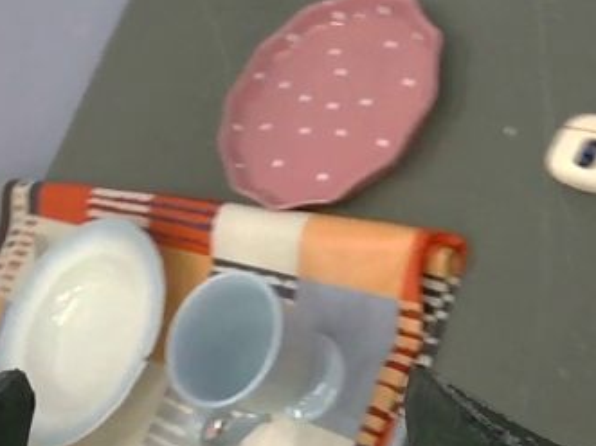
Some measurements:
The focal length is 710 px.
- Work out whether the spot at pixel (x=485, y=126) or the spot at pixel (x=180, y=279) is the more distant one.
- the spot at pixel (x=180, y=279)
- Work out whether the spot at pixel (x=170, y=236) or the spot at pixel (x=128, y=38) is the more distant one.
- the spot at pixel (x=128, y=38)
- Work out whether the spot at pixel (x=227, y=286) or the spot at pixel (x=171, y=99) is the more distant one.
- the spot at pixel (x=171, y=99)
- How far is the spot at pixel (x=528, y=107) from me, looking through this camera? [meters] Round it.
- roughly 0.49 metres
